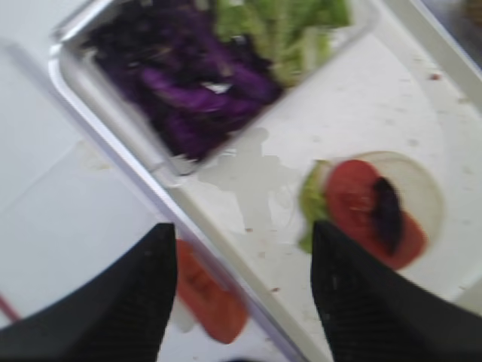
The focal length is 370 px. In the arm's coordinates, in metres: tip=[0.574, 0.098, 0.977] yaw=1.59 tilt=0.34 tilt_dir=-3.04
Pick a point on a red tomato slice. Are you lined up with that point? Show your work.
Red tomato slice: pixel (221, 313)
Going straight down, the gripper lands at: (247, 189)
Error right in the image ≈ -0.021 m
Error up in the image ≈ -0.092 m
Image right, in the arm's axes = (cos(yaw), sin(yaw)) = (cos(1.59), sin(1.59)) = (-0.019, 1.000)
Image up, in the arm's axes = (-sin(yaw), cos(yaw)) = (-1.000, -0.019)
Move = error right · image right + error up · image up = -0.021 · (-0.019, 1.000) + (-0.092) · (-1.000, -0.019) = (0.092, -0.019) m
New position = tip + move = (0.574, 0.098) + (0.092, -0.019) = (0.666, 0.079) m
Length of the move = √(0.092² + (-0.019)²) = 0.094 m
Lined up (within 0.02 m)? 0.094 ≥ 0.02, so no
